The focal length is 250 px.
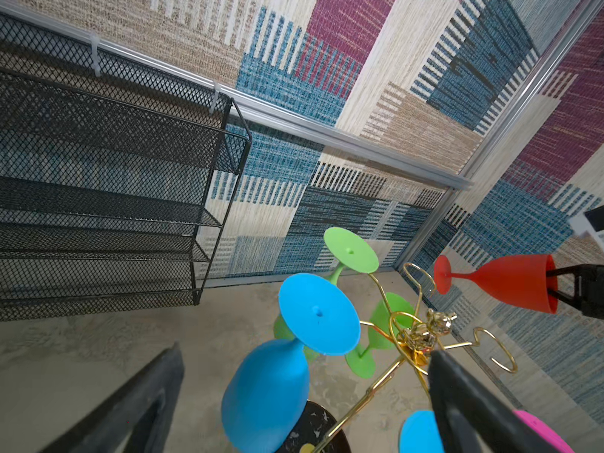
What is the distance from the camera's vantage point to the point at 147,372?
79mm

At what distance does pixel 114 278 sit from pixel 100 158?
0.19 meters

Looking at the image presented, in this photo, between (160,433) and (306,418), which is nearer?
(160,433)

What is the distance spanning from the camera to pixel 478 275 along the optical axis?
1.481 feet

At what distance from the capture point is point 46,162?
35.5 centimetres

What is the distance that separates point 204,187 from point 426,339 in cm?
39.0

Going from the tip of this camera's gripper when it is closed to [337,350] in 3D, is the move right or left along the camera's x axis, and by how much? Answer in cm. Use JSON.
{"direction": "right", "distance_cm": 2.6}

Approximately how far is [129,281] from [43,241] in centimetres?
12.8

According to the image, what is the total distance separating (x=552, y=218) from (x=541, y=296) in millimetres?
434

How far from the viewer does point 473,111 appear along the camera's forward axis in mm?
674

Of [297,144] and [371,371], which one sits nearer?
[297,144]

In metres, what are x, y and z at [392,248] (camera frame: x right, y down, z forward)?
(0.339, 0.076, 0.946)

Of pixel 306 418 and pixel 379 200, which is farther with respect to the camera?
pixel 379 200

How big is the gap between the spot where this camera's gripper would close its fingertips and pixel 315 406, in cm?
43.0

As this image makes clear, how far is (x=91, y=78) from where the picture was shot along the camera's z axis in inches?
11.56

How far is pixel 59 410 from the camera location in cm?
33.7

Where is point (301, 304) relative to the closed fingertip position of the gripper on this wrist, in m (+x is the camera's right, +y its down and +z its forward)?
(-0.001, 0.012, 0.117)

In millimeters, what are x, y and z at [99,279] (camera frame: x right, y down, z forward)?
(-341, 83, 434)

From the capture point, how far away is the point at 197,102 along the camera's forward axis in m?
0.35

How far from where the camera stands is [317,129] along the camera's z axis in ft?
1.47

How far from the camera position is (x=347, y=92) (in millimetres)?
483

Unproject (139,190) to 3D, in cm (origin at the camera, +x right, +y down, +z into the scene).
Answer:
(-27.3, -5.8, 42.8)

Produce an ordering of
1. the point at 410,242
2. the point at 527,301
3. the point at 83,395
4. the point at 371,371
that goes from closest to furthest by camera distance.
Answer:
the point at 83,395
the point at 527,301
the point at 371,371
the point at 410,242

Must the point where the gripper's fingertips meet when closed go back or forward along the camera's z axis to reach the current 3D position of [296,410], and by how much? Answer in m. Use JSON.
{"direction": "forward", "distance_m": 0.152}

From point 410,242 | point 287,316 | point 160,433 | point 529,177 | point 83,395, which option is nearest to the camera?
point 160,433

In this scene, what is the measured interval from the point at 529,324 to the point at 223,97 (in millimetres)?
916

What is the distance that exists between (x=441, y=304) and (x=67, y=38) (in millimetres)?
1069
